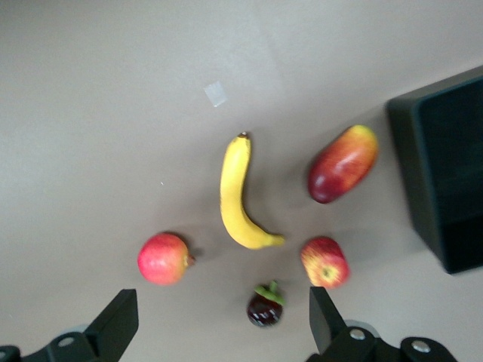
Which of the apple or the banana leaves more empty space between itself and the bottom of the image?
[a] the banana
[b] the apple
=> a
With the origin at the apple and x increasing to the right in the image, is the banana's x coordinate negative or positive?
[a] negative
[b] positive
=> a
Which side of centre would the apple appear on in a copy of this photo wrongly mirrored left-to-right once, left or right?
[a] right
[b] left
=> b
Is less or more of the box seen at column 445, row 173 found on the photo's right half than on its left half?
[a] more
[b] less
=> a
